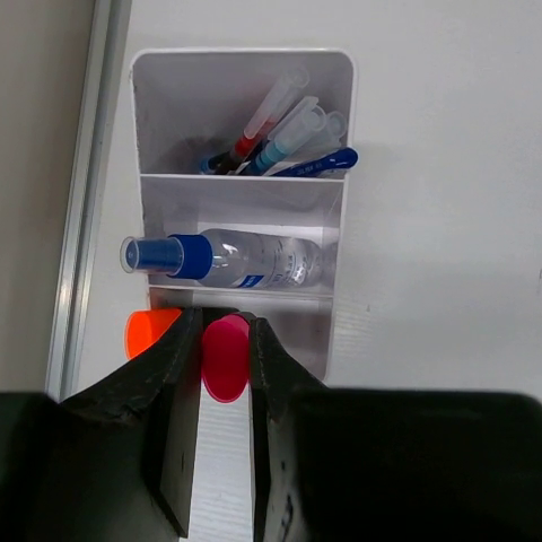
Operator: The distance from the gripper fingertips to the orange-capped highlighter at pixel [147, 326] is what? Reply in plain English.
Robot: 6.9cm in a straight line.
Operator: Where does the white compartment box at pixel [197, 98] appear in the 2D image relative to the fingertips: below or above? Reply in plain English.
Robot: In the 2D image, the white compartment box at pixel [197, 98] is above the fingertips.
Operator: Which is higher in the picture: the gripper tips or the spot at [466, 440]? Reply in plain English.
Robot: In the picture, the gripper tips appear higher than the spot at [466, 440].
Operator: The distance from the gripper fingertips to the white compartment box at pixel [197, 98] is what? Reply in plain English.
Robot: 12.4cm in a straight line.
